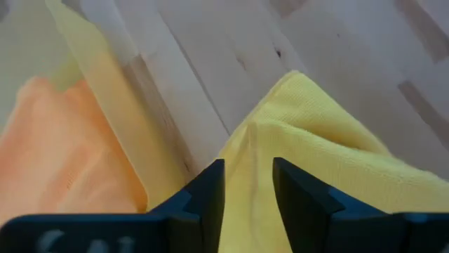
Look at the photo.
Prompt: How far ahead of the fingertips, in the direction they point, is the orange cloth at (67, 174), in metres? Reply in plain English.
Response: Measured along the approach axis, the fingertips are short of the orange cloth at (67, 174) by 0.062 metres.

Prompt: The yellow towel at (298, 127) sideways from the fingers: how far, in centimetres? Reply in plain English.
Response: Relative to the jaws, the side-to-side position of the yellow towel at (298, 127) is 4.2 centimetres to the right.

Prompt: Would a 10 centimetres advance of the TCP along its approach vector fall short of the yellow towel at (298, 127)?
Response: no

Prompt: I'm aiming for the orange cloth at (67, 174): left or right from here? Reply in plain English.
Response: Relative to the gripper, the orange cloth at (67, 174) is on the left.

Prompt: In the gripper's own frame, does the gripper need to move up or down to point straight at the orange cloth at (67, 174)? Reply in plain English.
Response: To aim directly at the orange cloth at (67, 174), the end effector must shift, in its own frame, down.

